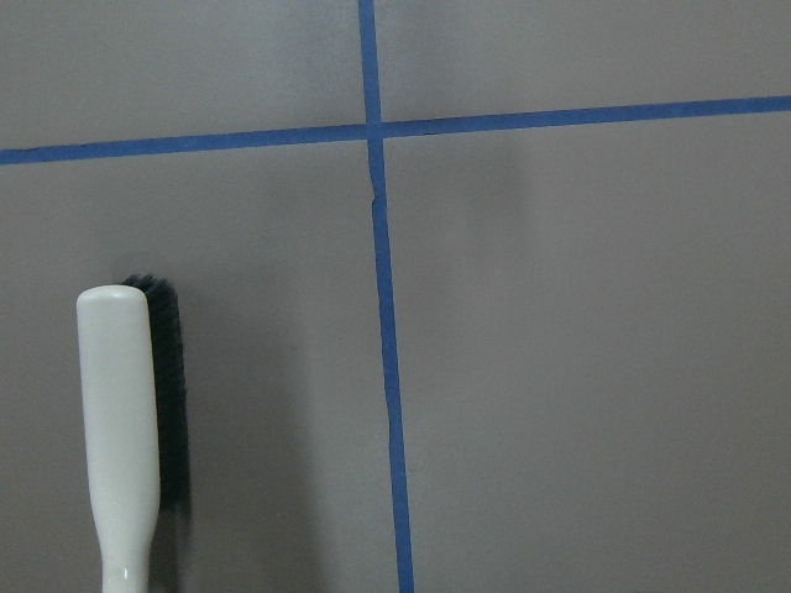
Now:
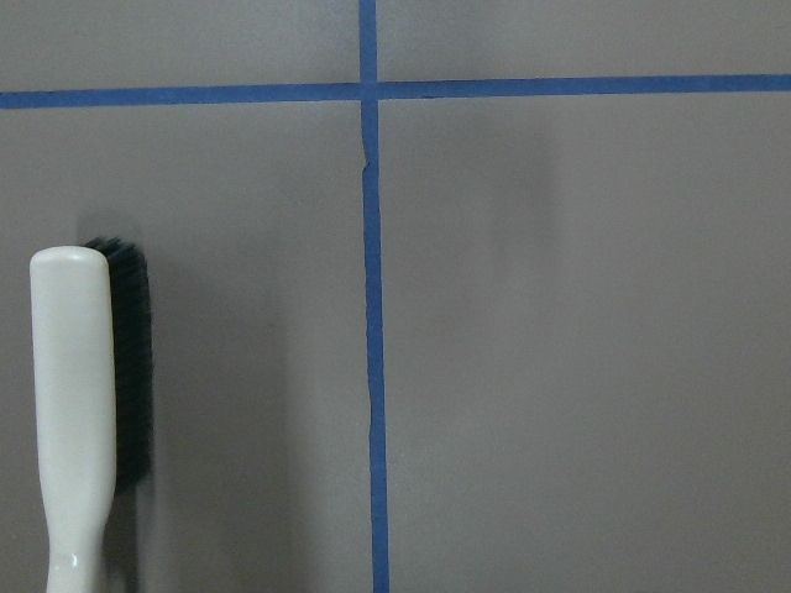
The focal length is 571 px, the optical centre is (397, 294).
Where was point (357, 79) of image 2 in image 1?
[363, 121]
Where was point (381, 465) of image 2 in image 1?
[401, 473]
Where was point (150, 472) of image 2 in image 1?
[186, 491]
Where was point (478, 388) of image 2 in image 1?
[487, 397]
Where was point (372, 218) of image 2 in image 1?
[382, 245]
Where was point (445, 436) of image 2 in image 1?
[459, 444]
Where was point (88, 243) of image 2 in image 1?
[125, 281]
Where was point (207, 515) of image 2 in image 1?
[240, 529]
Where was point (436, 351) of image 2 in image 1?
[447, 365]
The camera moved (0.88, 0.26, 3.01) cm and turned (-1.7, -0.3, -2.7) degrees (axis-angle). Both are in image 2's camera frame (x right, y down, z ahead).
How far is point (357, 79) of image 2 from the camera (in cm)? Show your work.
In image 1: (363, 121)
Lens distortion: small
Without the rotation = (363, 121) rotated by (1.7, 0.3, 2.7) degrees = (374, 101)
Shift in y = 101 - 79 = 22 px
Pixels from centre = 101 - 294 = -193 px
Depth = (focal length * move down - pixels from centre * move ahead) / shift = (571 * 0.26 - (-193) * 3.01) / 22 = (148.46 - (-580.93)) / 22 = 729.39 / 22 = 33.2 cm
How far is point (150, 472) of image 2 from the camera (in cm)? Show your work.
In image 1: (186, 491)
Lens distortion: small
Without the rotation = (186, 491) rotated by (1.7, 0.3, 2.7) degrees = (183, 462)
Shift in x = 183 - 150 = 33 px
Pixels from centre = 183 - 397 = -214 px
Depth = (focal length * move right - pixels from centre * move ahead) / shift = (571 * 0.88 - (-214) * 3.01) / 33 = (502.48 - (-644.14)) / 33 = 1146.62 / 33 = 34.7 cm
